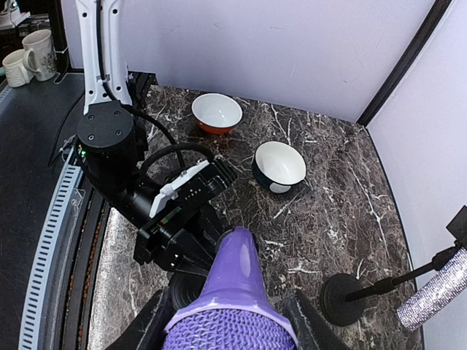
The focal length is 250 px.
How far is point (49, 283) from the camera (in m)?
0.327
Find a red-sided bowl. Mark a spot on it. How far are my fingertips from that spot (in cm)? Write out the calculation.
Where the fingertips would meet: at (227, 302), depth ≈ 9.4 cm
Red-sided bowl: at (217, 112), depth ≈ 58.4 cm
Ahead = object depth - fingertip depth = 58.4 - 9.4 = 49.0 cm
Right of the fingertips ≈ -2.3 cm
Down from the fingertips ≈ -20.2 cm
Straight-line distance = √(ahead² + right² + down²) = √(49.0² + (-2.3)² + (-20.2)²) = 53.1 cm
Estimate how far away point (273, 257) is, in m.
0.442
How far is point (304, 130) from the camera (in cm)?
65.3
